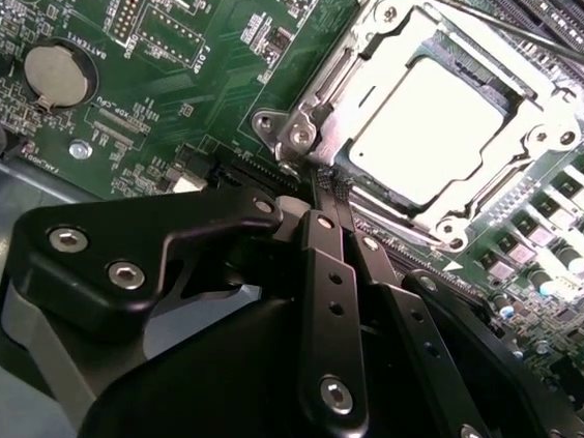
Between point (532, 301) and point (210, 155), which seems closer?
point (210, 155)

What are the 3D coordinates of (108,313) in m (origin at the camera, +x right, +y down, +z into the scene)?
(-0.030, 0.016, 0.067)

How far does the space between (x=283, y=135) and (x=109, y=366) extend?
0.097 m

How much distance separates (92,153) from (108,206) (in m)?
0.078

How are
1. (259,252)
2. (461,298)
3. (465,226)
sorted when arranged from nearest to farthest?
(259,252), (465,226), (461,298)

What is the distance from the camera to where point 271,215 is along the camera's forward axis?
11.2cm

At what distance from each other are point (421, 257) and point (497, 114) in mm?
67

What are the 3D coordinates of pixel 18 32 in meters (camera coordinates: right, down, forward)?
(-0.089, -0.060, 0.130)

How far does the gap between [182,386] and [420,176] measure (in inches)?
4.47

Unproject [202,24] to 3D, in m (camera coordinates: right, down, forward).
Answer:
(-0.028, -0.062, 0.129)

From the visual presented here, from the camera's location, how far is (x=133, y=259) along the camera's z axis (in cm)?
7.7

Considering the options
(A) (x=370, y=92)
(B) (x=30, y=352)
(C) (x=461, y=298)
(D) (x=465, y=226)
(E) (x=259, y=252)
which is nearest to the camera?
(B) (x=30, y=352)

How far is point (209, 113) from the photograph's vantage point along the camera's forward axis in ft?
0.473

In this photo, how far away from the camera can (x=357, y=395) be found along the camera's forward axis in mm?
67

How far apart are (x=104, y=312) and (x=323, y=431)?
1.56 inches

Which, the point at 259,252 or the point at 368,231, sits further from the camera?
the point at 368,231

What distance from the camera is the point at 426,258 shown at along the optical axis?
17.7cm

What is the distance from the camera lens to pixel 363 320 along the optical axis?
0.345 feet

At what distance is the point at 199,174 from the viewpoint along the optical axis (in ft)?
0.455

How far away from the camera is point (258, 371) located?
0.239 feet

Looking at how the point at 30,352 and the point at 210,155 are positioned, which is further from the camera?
the point at 210,155

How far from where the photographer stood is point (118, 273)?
0.072 meters

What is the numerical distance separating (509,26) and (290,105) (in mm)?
73
